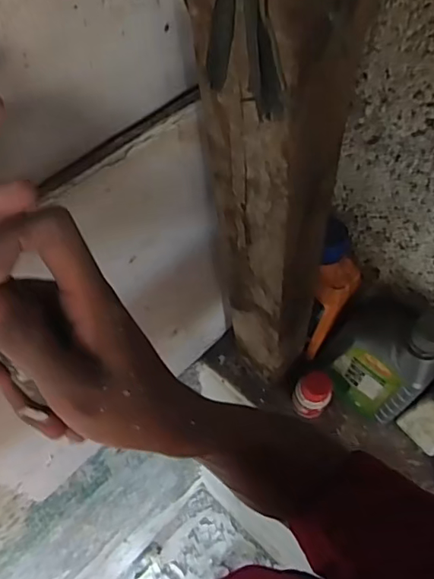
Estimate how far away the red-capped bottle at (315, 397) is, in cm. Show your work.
Opposite edges: (313, 370), (313, 418)
Physical size: about 5.7 cm
Apparent size = 418 - 370 = 48 px
Focal length: about 540 px
Depth = focal length * physical size / apparent size = 540 * 5.7 / 48 = 64.1 cm
